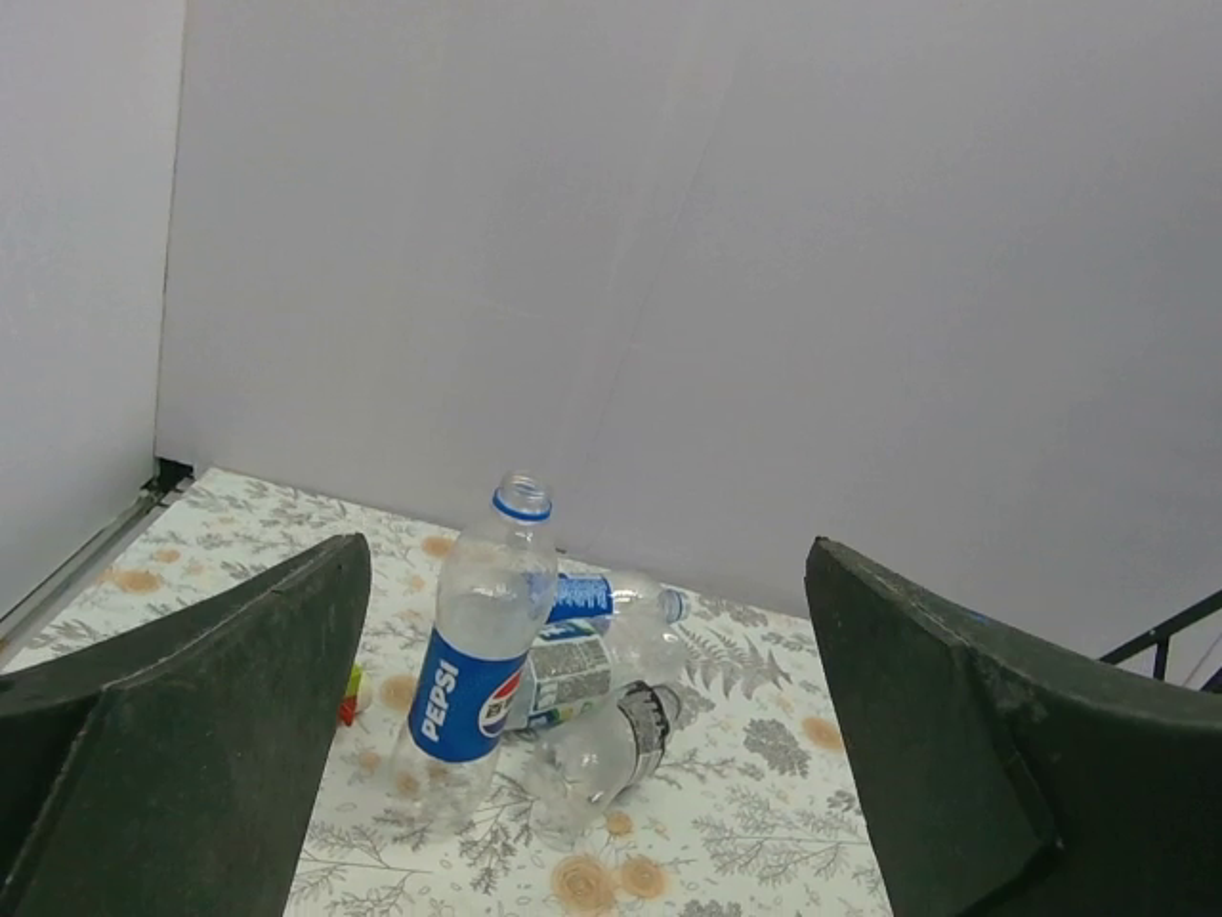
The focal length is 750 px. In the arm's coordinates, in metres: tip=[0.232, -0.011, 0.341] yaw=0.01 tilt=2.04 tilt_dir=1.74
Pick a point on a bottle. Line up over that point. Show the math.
Bottle: at (499, 572)
Going straight down, the gripper lands: below the picture
Error right in the picture ≈ -0.009 m
Error up in the picture ≈ 0.201 m
Picture right, in the arm's axes = (cos(yaw), sin(yaw)) = (cos(0.01), sin(0.01)) = (1.000, 0.010)
Picture up, in the arm's axes = (-sin(yaw), cos(yaw)) = (-0.010, 1.000)
Move = error right · picture right + error up · picture up = -0.009 · (1.000, 0.010) + 0.201 · (-0.010, 1.000) = (-0.011, 0.201) m
Goal = tip + move = (0.232, -0.011) + (-0.011, 0.201) = (0.221, 0.190) m
Length of the move = √((-0.011)² + 0.201²) = 0.201 m
Lined up already (within 0.02 m)? 0.201 ≥ 0.02, so no
